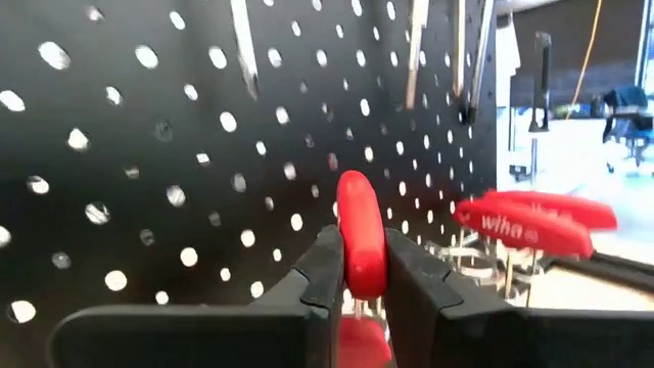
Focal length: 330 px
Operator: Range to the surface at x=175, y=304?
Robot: Maybe 132 millimetres.
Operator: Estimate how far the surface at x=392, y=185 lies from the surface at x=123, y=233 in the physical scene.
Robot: roughly 142 millimetres
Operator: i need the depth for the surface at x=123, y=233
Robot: Estimated at 119 millimetres.
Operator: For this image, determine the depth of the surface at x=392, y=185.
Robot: Roughly 202 millimetres from the viewpoint.
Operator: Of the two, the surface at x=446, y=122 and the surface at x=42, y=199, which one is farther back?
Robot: Farther: the surface at x=446, y=122
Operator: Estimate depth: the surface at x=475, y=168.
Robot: Looks like 253 millimetres.
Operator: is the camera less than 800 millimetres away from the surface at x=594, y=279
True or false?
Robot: true
